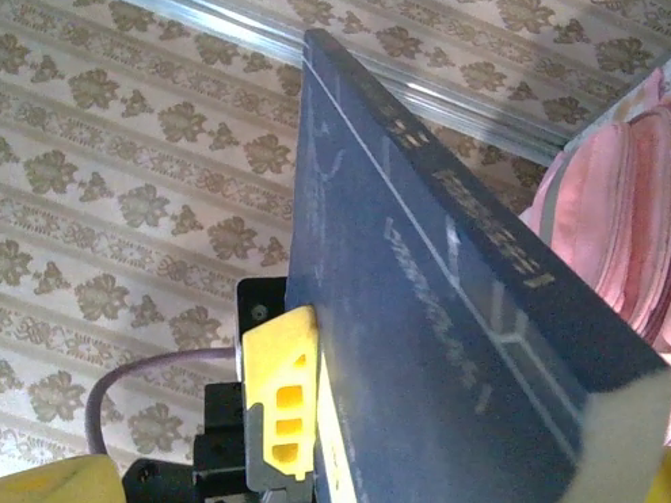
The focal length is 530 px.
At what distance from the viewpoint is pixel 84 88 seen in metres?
0.82

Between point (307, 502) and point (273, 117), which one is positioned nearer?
point (307, 502)

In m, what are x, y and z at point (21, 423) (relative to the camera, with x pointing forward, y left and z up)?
(0.704, 0.407, -0.224)

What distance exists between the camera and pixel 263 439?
0.19 meters

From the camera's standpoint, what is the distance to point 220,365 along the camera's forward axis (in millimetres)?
740

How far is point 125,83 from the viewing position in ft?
2.71

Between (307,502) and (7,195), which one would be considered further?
(7,195)

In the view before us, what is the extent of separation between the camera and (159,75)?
834 millimetres

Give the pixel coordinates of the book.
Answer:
(453,357)

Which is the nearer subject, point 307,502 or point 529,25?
point 307,502

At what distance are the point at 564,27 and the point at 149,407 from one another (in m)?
0.72

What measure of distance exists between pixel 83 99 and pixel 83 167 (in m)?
0.11

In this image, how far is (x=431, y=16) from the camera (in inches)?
28.09

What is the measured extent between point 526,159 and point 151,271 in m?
0.61

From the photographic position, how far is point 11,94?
80.5cm

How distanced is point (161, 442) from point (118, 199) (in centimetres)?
34.5

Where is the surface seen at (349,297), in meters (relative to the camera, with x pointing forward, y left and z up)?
(0.135, -0.004, -0.012)

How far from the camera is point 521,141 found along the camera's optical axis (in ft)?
2.77
